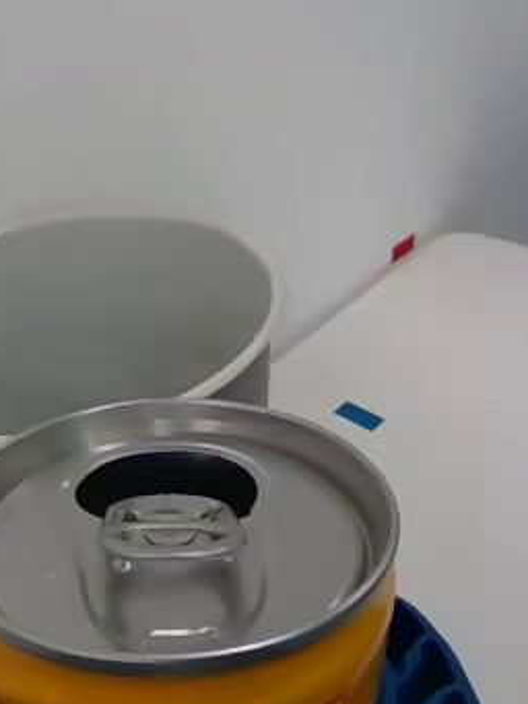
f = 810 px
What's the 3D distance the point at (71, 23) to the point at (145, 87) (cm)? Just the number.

7.0

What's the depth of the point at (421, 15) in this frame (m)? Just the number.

0.720

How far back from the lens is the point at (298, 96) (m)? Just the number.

0.628

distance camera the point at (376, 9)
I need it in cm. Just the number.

66.6

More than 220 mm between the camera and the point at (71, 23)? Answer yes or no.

Yes.

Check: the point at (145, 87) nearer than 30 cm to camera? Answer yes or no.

No.

